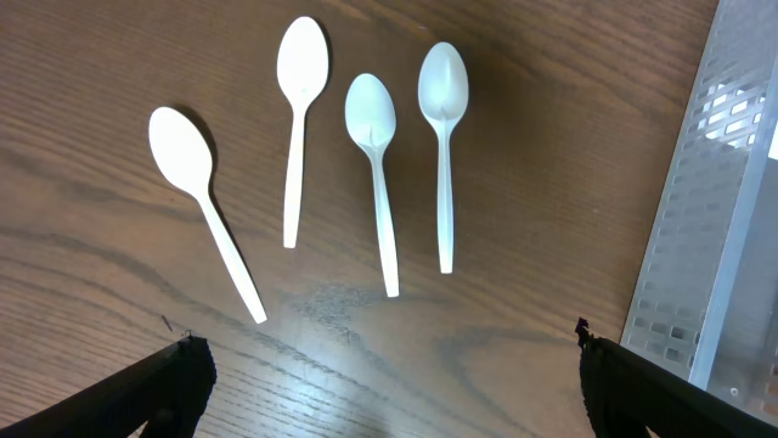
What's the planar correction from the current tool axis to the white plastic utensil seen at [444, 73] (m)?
right: 0.038 m, up: 0.041 m

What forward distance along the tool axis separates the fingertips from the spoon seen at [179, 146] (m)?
0.206 m

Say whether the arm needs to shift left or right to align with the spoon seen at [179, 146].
left

